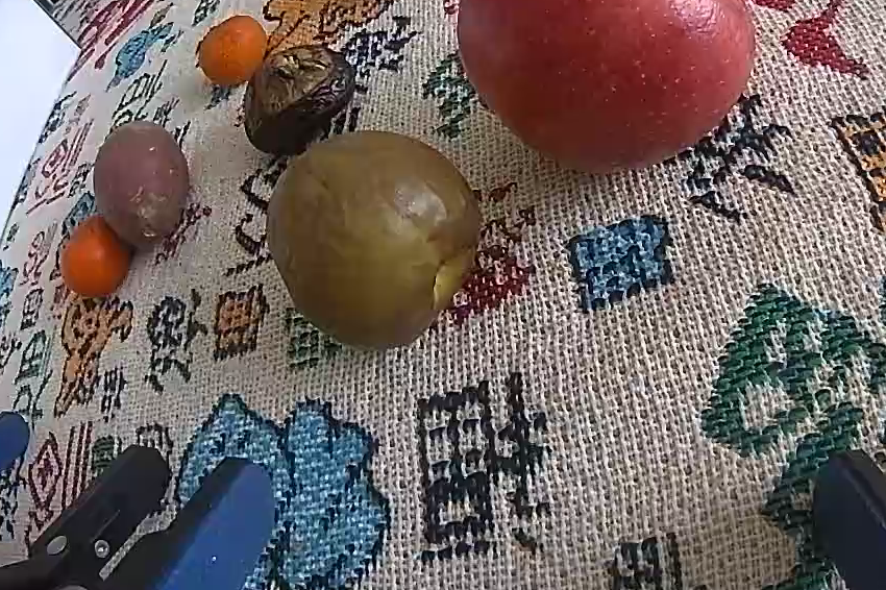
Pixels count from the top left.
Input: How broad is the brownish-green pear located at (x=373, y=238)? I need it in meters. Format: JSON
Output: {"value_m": 0.047}
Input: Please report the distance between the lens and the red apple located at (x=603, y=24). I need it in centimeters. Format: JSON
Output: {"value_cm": 11.4}
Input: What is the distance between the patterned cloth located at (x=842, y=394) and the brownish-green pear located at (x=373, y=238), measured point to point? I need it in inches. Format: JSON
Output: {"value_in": 3.9}
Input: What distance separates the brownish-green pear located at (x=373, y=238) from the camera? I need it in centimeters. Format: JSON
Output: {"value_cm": 12.4}
